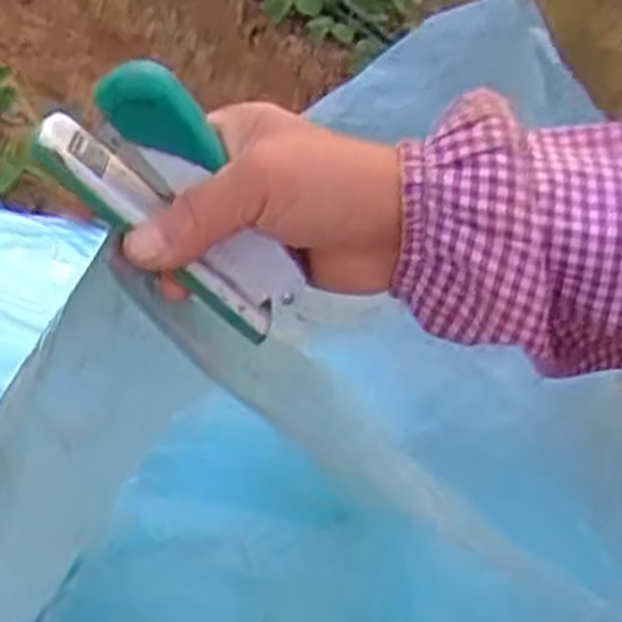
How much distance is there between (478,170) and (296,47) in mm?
1629

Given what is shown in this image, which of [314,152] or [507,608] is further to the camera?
[507,608]

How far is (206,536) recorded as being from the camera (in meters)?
0.925

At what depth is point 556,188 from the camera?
39.6 centimetres

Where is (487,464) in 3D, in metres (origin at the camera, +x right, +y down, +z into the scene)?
(0.140, 0.121, 0.824)

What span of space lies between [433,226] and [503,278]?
3.3 centimetres

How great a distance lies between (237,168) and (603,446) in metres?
0.503

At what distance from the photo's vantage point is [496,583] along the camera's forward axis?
826 mm

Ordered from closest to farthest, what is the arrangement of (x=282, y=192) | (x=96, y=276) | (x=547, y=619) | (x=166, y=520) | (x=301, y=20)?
(x=282, y=192)
(x=96, y=276)
(x=547, y=619)
(x=166, y=520)
(x=301, y=20)

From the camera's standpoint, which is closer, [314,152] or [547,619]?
[314,152]

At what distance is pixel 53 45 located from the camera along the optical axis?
2493mm

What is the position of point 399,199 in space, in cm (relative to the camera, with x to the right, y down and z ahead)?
(3.4, -4.3, 39.4)

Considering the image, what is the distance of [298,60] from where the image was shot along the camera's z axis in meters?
1.958

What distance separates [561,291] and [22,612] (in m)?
0.507

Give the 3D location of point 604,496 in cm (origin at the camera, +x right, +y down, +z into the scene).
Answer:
(22.8, 14.3, 80.4)

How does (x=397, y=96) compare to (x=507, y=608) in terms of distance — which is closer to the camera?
(x=507, y=608)

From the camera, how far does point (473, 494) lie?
82.9cm

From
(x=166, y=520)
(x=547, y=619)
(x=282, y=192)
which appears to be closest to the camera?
(x=282, y=192)

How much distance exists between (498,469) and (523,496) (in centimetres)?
2.8

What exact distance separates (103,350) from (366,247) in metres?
0.154

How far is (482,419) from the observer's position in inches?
32.18

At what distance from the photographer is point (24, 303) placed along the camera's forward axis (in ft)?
3.680

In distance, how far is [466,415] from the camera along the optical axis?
820 mm
